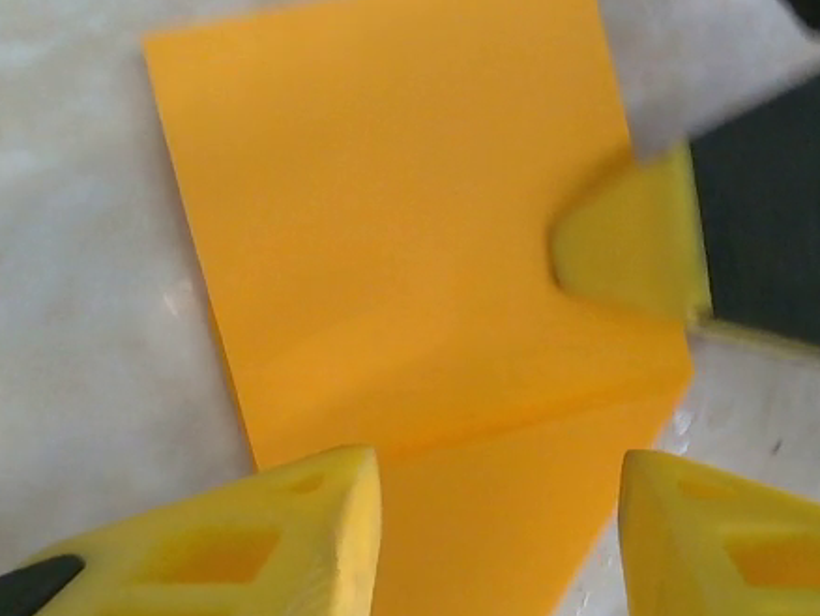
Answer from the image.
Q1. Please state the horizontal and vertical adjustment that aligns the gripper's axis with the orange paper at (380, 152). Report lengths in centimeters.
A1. 2.6 centimeters to the left, then 1.4 centimeters up.

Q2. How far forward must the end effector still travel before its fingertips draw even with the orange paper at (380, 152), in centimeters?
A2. 8.2 centimeters.

